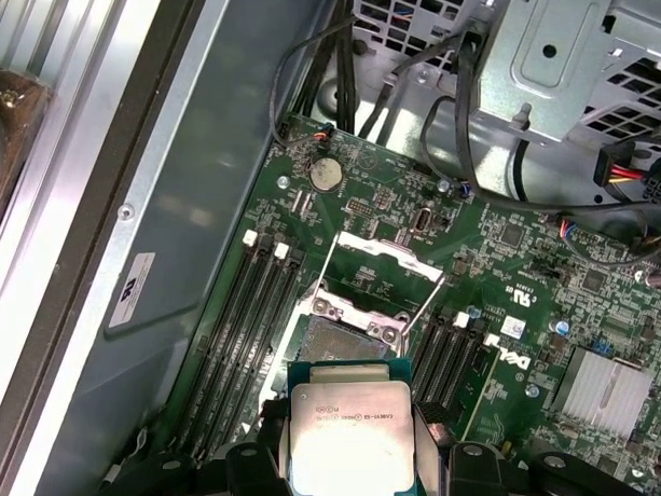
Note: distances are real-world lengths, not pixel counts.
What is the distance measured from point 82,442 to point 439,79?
284mm

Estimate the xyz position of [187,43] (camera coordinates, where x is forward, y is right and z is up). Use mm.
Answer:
(123, -42, 60)

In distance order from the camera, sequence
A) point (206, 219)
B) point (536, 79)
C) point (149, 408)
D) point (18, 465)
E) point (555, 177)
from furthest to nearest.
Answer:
point (555, 177) > point (149, 408) > point (206, 219) > point (536, 79) > point (18, 465)

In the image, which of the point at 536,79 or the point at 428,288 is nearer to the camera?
the point at 536,79

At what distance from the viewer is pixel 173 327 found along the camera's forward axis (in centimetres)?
23.1

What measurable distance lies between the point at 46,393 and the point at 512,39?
222 mm

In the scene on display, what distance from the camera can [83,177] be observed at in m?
0.30

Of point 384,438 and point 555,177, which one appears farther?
point 555,177

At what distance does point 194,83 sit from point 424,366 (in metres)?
0.21

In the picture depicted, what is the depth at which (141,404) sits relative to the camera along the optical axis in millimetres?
242

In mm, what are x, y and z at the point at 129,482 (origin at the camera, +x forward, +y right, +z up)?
(92, -44, -52)

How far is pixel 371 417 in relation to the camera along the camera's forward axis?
143mm

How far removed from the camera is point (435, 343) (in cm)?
26.6

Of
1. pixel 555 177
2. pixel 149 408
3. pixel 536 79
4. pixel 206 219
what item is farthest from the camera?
pixel 555 177

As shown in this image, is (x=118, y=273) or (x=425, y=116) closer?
(x=118, y=273)

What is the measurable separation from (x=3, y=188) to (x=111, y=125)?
0.23 meters

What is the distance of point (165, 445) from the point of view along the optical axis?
0.884 ft

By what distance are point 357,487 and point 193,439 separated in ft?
0.54

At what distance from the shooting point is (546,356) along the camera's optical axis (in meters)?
0.27

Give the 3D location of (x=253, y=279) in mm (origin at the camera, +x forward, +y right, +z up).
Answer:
(266, -48, -20)

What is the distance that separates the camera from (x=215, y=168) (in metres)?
0.20

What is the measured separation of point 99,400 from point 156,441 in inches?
4.35

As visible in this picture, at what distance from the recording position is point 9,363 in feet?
0.98
